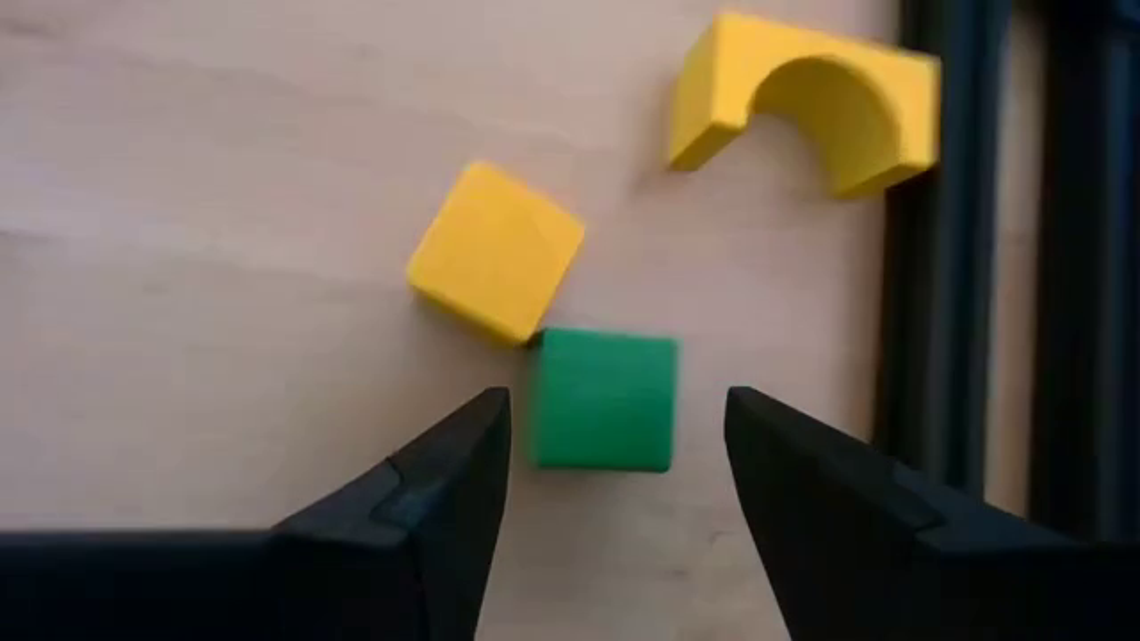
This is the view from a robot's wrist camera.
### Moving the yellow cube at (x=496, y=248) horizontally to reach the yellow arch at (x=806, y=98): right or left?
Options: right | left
right

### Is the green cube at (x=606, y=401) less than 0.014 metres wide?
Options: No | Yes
No

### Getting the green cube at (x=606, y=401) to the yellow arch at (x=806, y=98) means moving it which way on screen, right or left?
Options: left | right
right

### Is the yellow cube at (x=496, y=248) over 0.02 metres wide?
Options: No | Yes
Yes

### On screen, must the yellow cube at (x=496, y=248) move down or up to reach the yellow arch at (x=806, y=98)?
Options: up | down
up

